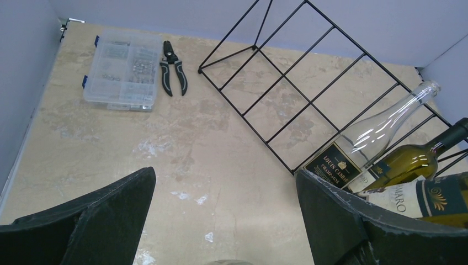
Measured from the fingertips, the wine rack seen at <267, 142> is 40.7 centimeters away.
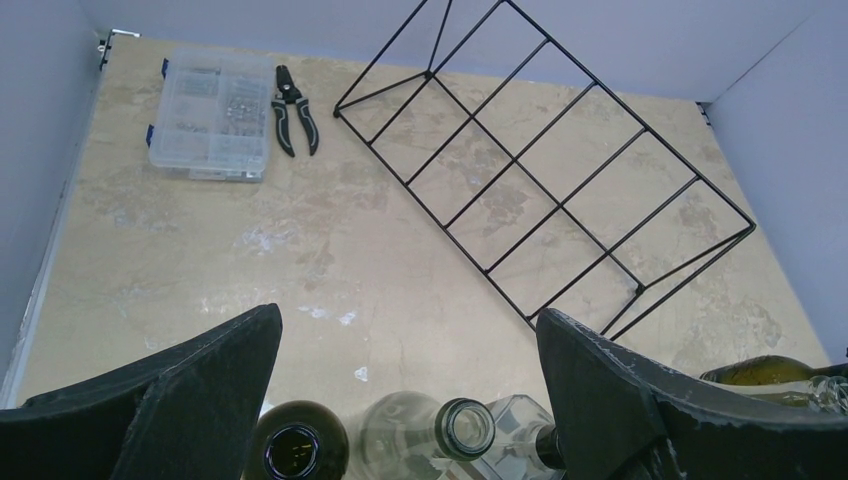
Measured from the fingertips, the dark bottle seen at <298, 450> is 11.4 centimeters away.
